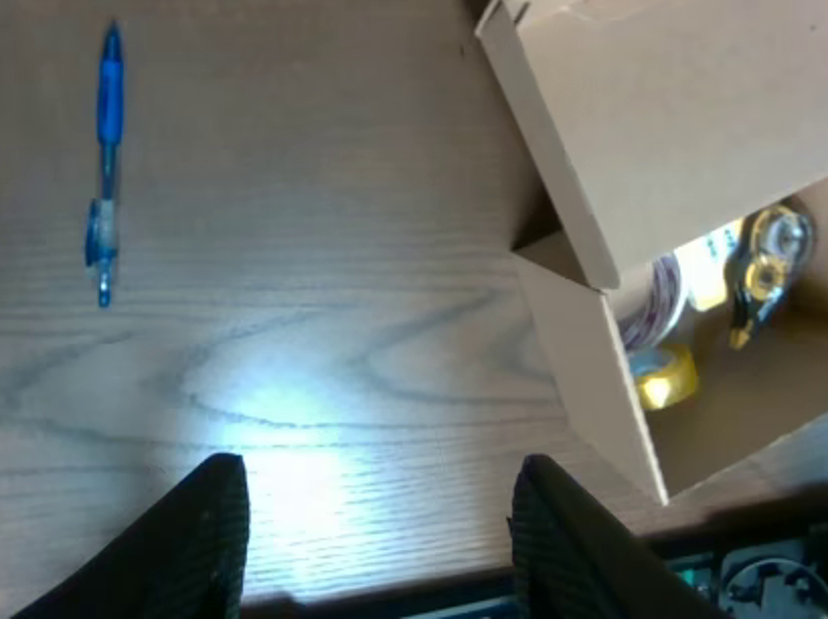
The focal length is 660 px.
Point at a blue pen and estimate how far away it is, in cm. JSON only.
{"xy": [102, 225], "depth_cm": 34.4}
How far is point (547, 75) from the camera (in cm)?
31.3
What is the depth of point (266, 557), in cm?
41.1
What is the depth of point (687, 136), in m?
0.32
